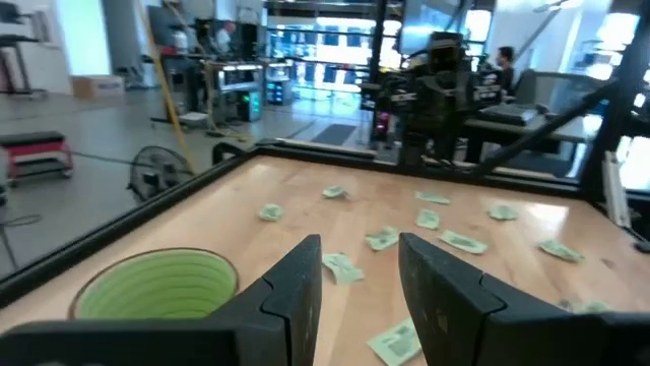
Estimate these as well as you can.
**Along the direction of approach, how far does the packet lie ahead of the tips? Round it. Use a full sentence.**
Along where the gripper points, the separation between its tips and the packet is 24 centimeters.

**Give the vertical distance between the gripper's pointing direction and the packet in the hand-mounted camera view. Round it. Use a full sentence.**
Seen from the wrist camera, the packet sits off the gripper axis vertically, at 17 centimeters down.

